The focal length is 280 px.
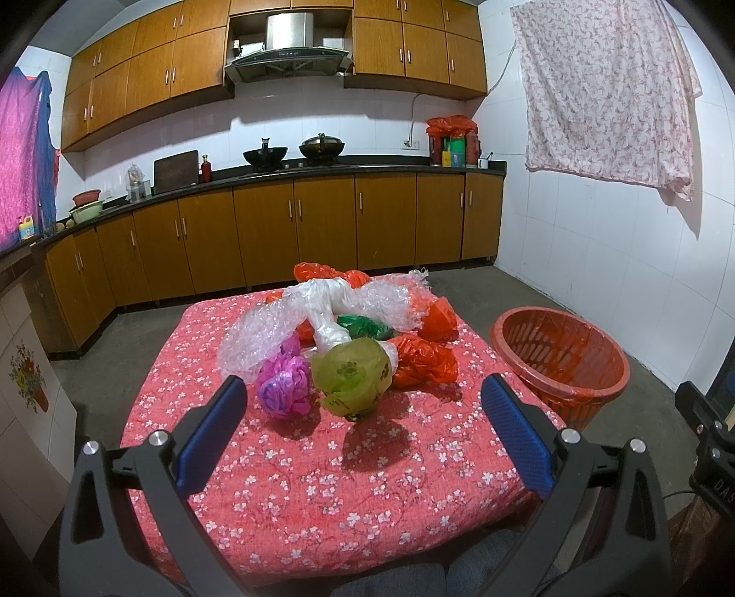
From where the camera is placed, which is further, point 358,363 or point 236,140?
point 236,140

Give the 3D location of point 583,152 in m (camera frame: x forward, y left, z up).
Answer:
(1.067, -1.230, 0.834)

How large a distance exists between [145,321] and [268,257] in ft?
3.28

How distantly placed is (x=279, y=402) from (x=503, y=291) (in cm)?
182.9

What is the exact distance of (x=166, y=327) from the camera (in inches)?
56.51

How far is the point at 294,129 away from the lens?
1.87m

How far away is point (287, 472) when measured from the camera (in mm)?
234

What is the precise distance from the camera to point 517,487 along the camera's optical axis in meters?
0.21

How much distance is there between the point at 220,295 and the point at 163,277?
1.449ft

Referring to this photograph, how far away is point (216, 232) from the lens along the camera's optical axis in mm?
1556

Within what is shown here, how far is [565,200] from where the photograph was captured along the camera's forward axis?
1334mm

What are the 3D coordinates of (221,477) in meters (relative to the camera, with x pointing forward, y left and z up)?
(0.217, 0.147, -0.180)

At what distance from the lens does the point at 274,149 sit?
1.58 m

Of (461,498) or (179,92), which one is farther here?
(179,92)

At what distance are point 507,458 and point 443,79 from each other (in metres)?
2.34

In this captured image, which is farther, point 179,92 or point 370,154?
point 370,154

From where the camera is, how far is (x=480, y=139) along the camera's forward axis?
2.00m
